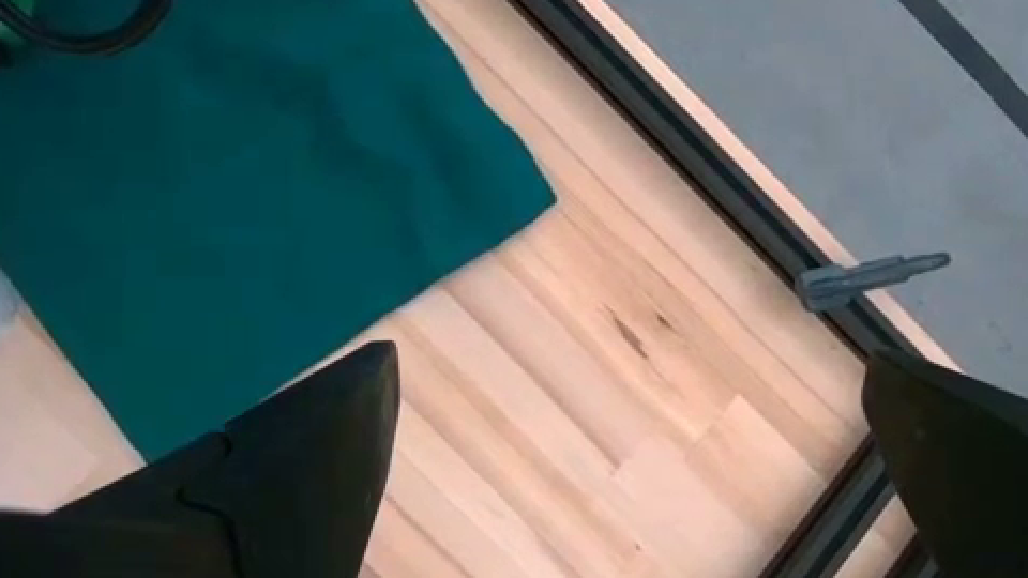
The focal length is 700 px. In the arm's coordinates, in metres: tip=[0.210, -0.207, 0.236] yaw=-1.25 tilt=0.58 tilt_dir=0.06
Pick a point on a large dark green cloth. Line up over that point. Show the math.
Large dark green cloth: pixel (221, 187)
Where the gripper would land: (500, 393)
Error right in the picture ≈ -0.136 m
Error up in the picture ≈ 0.096 m
Picture right, in the arm's axes = (cos(yaw), sin(yaw)) = (cos(-1.25), sin(-1.25)) = (0.315, -0.949)
Picture up, in the arm's axes = (-sin(yaw), cos(yaw)) = (0.949, 0.315)
Move = error right * picture right + error up * picture up = -0.136 * (0.315, -0.949) + 0.096 * (0.949, 0.315) = (0.048, 0.159) m
New position = tip + move = (0.210, -0.207) + (0.048, 0.159) = (0.258, -0.048) m
Distance to move = sqrt(0.048^2 + 0.159^2) = 0.166 m
Lined up before the move (within 0.02 m)? 0.166 >= 0.02, so no
